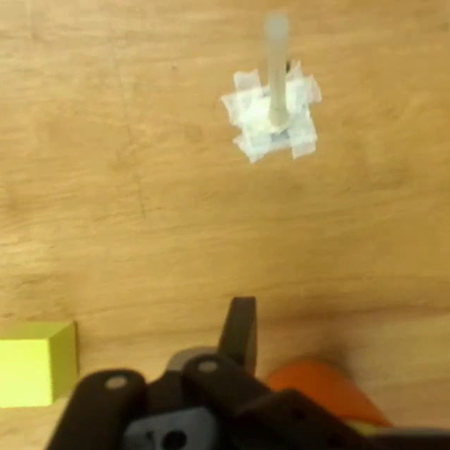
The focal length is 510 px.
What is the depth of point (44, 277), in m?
0.267
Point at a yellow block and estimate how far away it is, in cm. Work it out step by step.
Location: (32, 355)
Opposite edges: (30, 322), (34, 406)
Apparent size = √((34 − 30)² + (406 − 322)²) = 84 px
Physical size ≈ 4.2 cm
Distance from the camera = focal length × physical size / apparent size = 510 × 4.2 / 84 = 25.5 cm
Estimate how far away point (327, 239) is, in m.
0.283
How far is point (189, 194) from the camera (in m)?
0.268
